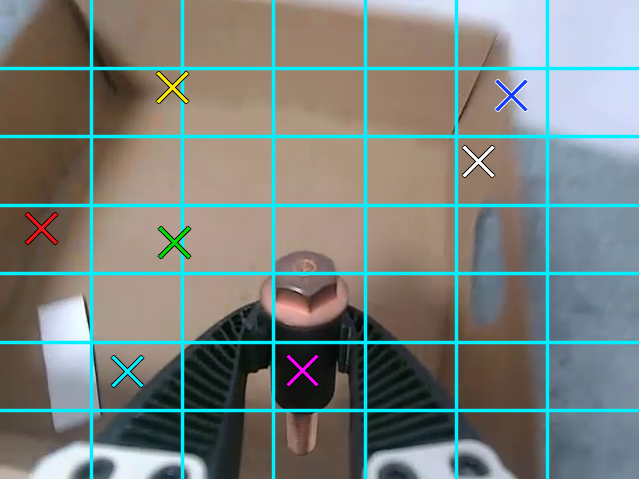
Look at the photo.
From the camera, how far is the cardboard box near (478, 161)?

19.7 cm.

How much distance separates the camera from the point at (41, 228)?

19.9 cm.

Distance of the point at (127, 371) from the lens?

18.2 cm.

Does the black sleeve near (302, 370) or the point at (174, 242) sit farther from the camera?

The point at (174, 242).

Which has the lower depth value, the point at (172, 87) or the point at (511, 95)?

The point at (511, 95).

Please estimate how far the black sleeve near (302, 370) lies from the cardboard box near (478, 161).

12.6 cm.

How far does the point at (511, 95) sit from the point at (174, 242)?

16.0 cm.

